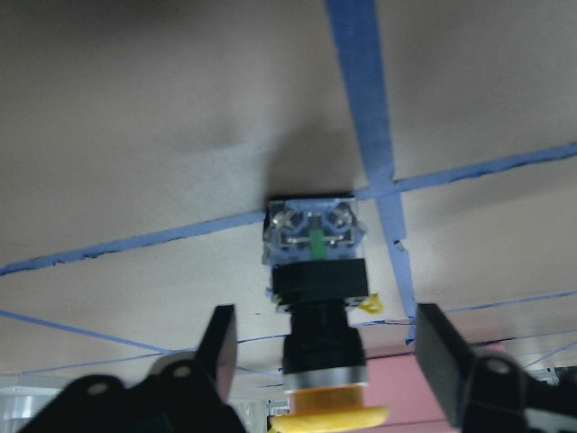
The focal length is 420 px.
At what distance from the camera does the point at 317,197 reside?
157 mm

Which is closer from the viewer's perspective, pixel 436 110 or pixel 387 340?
pixel 436 110

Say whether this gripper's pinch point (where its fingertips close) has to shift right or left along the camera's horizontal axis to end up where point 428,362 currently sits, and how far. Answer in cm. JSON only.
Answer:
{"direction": "right", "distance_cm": 3.1}

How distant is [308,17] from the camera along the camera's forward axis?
88 millimetres

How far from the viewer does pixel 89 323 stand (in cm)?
30.2

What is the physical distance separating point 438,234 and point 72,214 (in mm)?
157

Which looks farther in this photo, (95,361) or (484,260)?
(95,361)

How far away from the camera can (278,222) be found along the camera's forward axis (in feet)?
0.486

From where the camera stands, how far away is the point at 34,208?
0.493 feet

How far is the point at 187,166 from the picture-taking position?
13.4cm

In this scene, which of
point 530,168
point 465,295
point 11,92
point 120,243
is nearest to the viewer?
point 11,92

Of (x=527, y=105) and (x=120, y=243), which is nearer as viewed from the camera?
(x=527, y=105)

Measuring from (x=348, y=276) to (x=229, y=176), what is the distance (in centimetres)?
5.2

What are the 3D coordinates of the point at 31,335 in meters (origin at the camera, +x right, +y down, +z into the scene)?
(-0.202, 0.091, 0.320)

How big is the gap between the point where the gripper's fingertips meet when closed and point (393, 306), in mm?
178

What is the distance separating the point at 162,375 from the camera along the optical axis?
0.102m

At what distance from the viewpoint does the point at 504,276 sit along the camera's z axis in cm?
27.1

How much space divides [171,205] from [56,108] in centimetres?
5.6

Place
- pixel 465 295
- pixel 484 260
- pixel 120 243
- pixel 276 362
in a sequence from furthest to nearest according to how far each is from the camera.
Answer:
1. pixel 276 362
2. pixel 465 295
3. pixel 484 260
4. pixel 120 243

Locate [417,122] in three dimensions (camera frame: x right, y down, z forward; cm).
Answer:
(3.5, -2.7, 12.1)

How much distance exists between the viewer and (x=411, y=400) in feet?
1.833

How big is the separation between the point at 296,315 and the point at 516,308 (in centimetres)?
30.1

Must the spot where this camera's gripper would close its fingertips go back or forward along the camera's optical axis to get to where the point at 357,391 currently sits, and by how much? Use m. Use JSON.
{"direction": "back", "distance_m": 0.031}

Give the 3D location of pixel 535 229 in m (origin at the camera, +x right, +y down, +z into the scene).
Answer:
(0.115, 0.007, 0.202)

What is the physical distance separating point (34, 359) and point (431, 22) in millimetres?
468

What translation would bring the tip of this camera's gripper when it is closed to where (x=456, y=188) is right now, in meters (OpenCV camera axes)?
(0.049, -0.049, 0.000)
